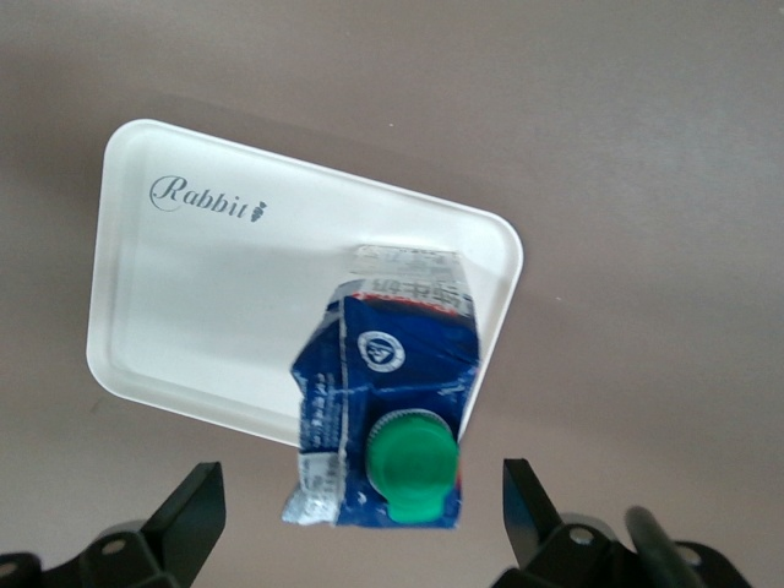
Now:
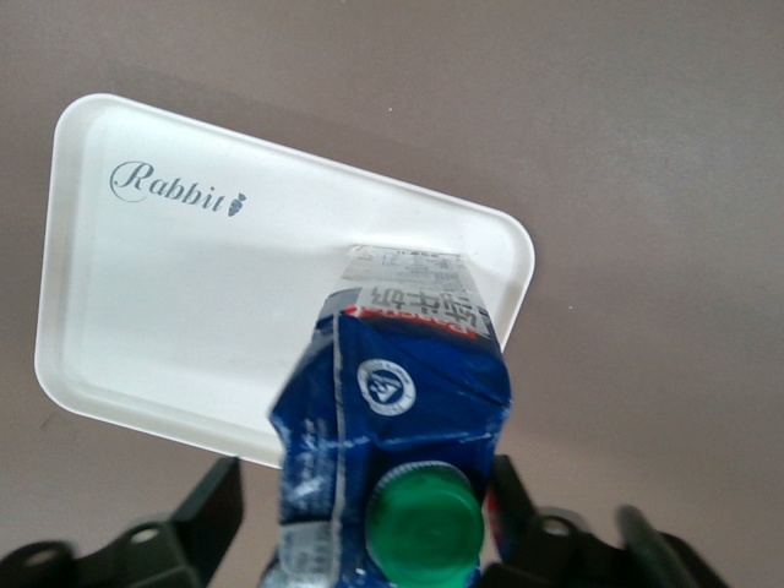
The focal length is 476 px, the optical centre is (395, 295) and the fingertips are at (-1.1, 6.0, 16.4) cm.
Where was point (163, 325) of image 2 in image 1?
[195, 318]
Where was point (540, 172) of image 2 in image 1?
[526, 177]
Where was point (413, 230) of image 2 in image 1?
[414, 231]
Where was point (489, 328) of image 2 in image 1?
[469, 309]
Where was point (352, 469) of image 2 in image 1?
[354, 411]
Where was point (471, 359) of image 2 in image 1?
[449, 331]
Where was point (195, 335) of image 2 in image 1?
[222, 326]
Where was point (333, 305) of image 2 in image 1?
[341, 293]
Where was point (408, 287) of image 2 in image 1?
[405, 278]
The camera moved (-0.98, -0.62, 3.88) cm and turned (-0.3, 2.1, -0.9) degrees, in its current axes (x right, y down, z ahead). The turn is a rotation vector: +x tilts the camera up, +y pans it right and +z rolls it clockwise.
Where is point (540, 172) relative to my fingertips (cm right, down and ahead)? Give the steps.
Same point in image 1: (526, 177)
Lens distortion: small
Without the rotation = (526, 177) rotated by (0.3, -2.1, 0.9) degrees = (509, 177)
Shift in x = 509 - 540 = -31 px
Pixels from centre = 509 - 395 = 114 px
Depth = (focal length * move right - pixels from centre * move ahead) / shift = (476 * (-0.98) - 114 * 3.88) / (-31) = (-466.48 - 442.32) / (-31) = -908.8 / (-31) = 29.3 cm
Right of the camera = (x - centre x) * depth / focal length = (540 - 395) * 29.3 / 476 = 8.9 cm
Down from the camera = (y - centre y) * depth / focal length = (172 - 295) * 29.3 / 476 = -7.6 cm
From the fingertips = (right, down, depth) - fingertips = (8.9, -7.6, 29.3) - (-1.1, 6.0, 16.4) = (10.0, -13.6, 12.9) cm
Would closing now pinch that exact spot? no
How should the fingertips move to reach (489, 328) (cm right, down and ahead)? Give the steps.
Same point in image 1: (469, 309)
Lens distortion: small
Without the rotation = (469, 309) rotated by (0.3, -2.1, 0.9) degrees = (451, 307)
Shift in x = 451 - 489 = -38 px
Pixels from centre = 451 - 395 = 56 px
Depth = (focal length * move right - pixels from centre * move ahead) / shift = (476 * (-0.98) - 56 * 3.88) / (-38) = (-466.48 - 217.28) / (-38) = -683.76 / (-38) = 18.0 cm
Right of the camera = (x - centre x) * depth / focal length = (489 - 395) * 18.0 / 476 = 3.6 cm
Down from the camera = (y - centre y) * depth / focal length = (328 - 295) * 18.0 / 476 = 1.2 cm
From the fingertips = (right, down, depth) - fingertips = (3.6, 1.2, 18.0) - (-1.1, 6.0, 16.4) = (4.7, -4.8, 1.6) cm
Would closing now pinch that exact spot? no
